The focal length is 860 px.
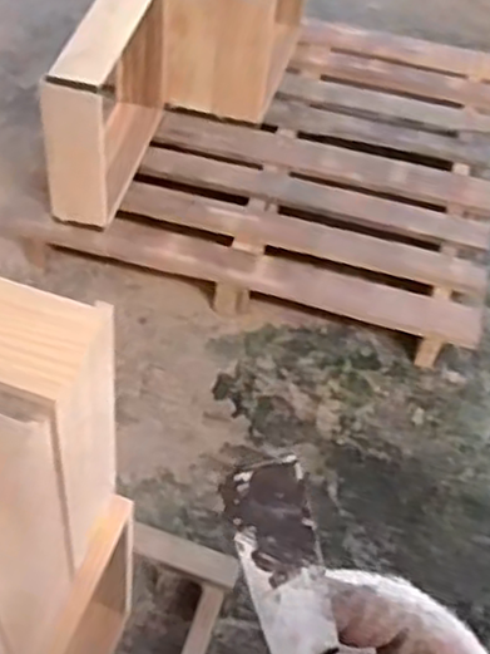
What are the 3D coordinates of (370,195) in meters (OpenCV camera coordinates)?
(0.268, -0.285, 1.913)

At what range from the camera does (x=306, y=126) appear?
6.705 ft

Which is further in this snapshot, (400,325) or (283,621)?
(400,325)

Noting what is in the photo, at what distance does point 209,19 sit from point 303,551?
166.5 cm

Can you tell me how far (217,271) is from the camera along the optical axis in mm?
1772

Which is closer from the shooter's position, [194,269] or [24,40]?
[194,269]

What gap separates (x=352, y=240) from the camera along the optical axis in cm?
183.9

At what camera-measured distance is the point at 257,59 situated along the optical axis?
6.067ft

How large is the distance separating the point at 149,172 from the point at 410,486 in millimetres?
839

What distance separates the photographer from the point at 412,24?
250.9cm

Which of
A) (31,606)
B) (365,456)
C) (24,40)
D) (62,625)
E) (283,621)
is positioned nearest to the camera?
(283,621)

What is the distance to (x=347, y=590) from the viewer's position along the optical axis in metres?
0.26

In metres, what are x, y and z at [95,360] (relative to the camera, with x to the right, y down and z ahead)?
(-0.125, 0.028, 0.708)

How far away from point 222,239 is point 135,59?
1.442 feet

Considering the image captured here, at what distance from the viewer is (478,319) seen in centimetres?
172.0

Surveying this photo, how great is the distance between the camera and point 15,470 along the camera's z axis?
0.62m

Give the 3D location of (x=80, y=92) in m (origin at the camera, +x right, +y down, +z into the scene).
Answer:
(-0.286, -0.407, 1.488)

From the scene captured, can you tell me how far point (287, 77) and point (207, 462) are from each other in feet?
3.33

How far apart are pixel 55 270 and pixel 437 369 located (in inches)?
31.77

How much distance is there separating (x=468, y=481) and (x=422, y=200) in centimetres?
63.3

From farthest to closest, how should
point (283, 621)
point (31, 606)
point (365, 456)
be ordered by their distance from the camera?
1. point (365, 456)
2. point (31, 606)
3. point (283, 621)

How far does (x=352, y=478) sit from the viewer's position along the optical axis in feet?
5.24

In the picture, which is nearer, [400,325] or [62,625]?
[62,625]
